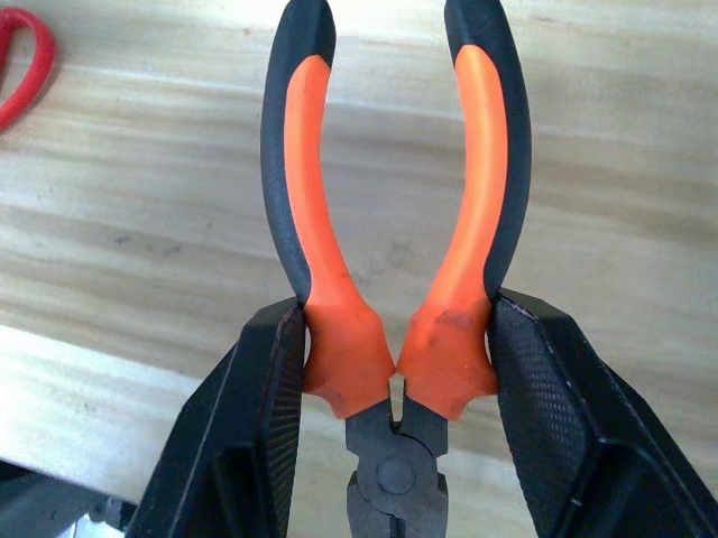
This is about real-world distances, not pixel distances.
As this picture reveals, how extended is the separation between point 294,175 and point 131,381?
0.15 meters

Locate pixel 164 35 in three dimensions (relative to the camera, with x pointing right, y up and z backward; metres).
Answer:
(-0.104, 0.128, -0.237)

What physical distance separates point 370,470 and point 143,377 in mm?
132

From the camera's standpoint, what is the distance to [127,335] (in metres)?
0.19

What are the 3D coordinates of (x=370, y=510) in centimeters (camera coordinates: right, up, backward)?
(0.4, -5.3, -9.6)

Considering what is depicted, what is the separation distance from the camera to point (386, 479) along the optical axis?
93mm

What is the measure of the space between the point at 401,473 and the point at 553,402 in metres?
0.04

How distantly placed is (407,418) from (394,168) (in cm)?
13.4

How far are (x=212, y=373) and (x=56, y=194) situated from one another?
0.676 feet

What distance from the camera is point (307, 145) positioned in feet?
0.29

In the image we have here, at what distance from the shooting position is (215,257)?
0.639 ft

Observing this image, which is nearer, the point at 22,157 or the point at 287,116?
the point at 287,116

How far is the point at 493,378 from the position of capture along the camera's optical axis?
90mm

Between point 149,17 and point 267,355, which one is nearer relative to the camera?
point 267,355

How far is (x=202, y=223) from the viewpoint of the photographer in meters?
0.20

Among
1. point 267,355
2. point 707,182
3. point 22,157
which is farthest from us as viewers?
point 22,157

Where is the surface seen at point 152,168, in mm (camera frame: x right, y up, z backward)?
(-100, 50, -217)

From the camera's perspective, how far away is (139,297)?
198 millimetres

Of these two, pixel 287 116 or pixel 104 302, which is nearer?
pixel 287 116

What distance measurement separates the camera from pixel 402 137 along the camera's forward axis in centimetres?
20.5

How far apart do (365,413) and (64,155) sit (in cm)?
22.4

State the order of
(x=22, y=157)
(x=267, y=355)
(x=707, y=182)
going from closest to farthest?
(x=267, y=355) < (x=707, y=182) < (x=22, y=157)

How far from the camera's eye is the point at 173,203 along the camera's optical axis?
20.9cm
